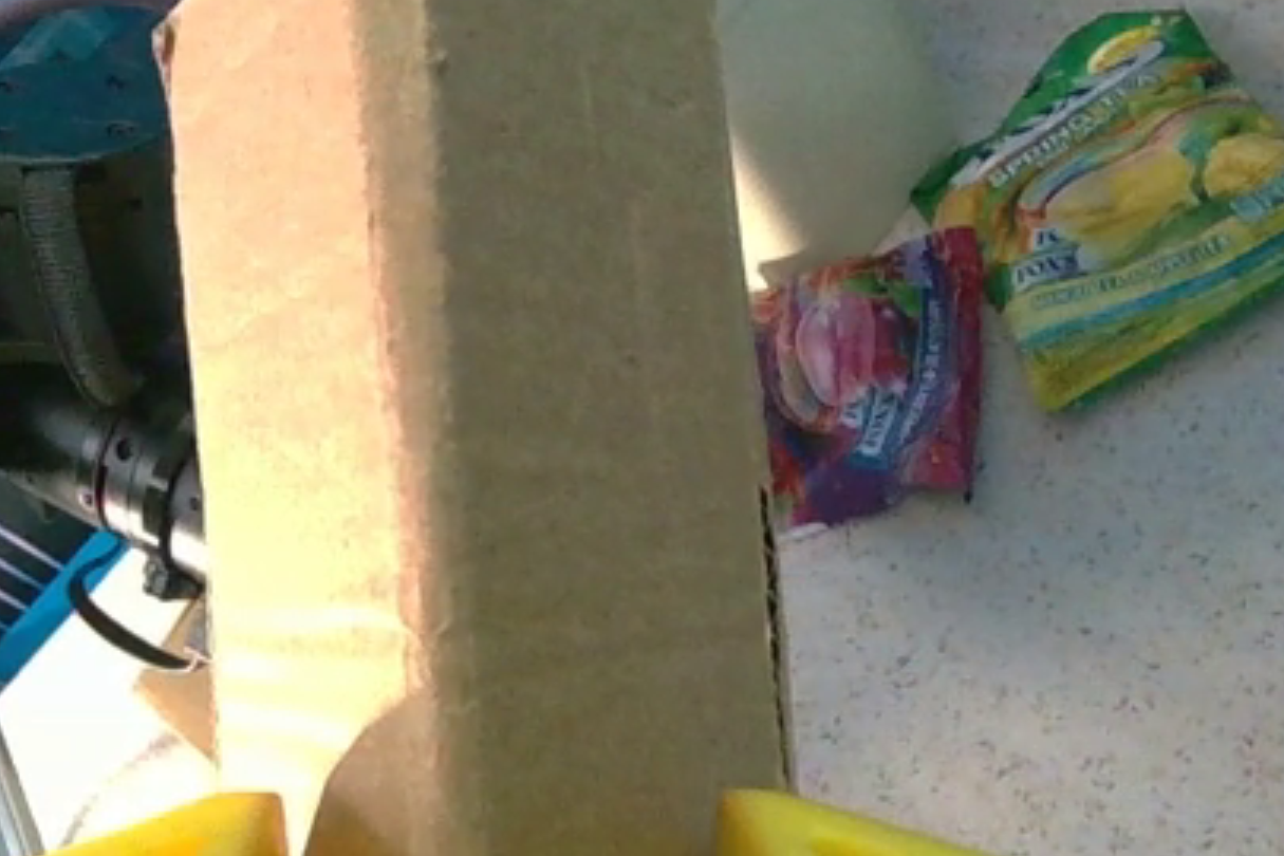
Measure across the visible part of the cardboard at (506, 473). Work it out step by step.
True size: about 4.8 cm
Edge pixels: (208, 498), (758, 453)
Apparent size = sqrt((758 - 208)^2 + (498 - 453)^2) = 552 px
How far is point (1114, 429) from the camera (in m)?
0.456
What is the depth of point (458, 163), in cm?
8.8
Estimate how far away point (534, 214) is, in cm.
9.3
